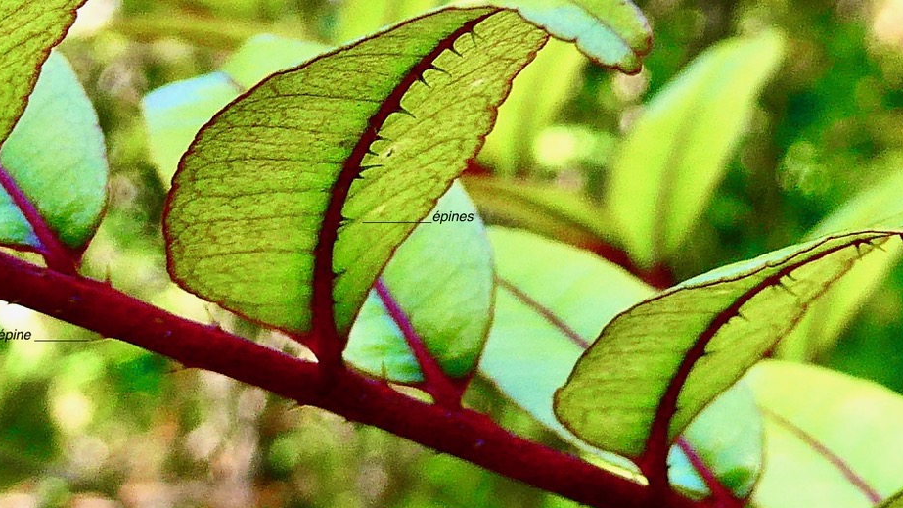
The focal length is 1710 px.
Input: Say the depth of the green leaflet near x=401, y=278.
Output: 13.1 cm.
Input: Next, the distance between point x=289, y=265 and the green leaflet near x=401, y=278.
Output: 1.9 cm.
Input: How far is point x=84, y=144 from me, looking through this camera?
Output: 12.3 cm.
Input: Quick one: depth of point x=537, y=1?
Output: 9.8 cm.
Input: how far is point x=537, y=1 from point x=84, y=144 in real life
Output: 4.0 cm.
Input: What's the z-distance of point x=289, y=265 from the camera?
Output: 11.3 cm.
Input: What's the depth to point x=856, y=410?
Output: 14.8 cm.
